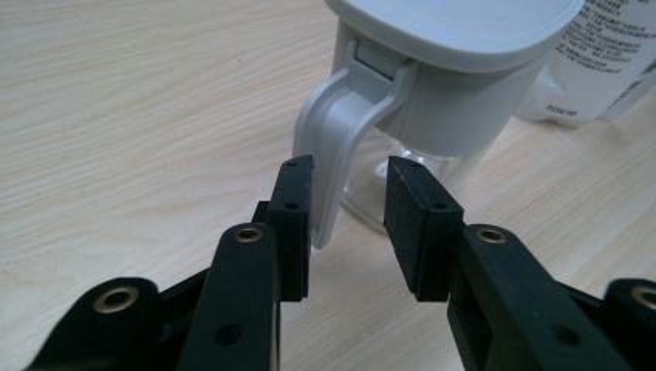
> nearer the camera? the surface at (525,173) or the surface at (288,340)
the surface at (288,340)
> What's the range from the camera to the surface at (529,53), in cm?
10.0 cm
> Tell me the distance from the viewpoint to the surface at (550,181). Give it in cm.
21.6 cm
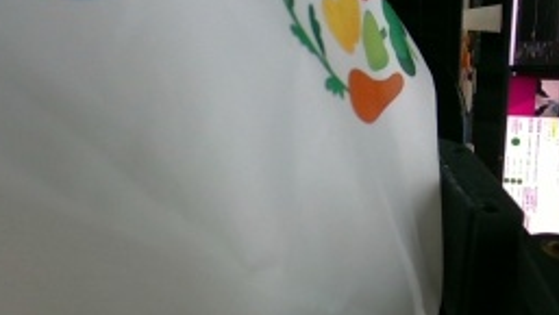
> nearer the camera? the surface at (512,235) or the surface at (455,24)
the surface at (512,235)
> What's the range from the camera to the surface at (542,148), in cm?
255.1 cm
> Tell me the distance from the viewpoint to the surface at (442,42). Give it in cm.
214.0 cm
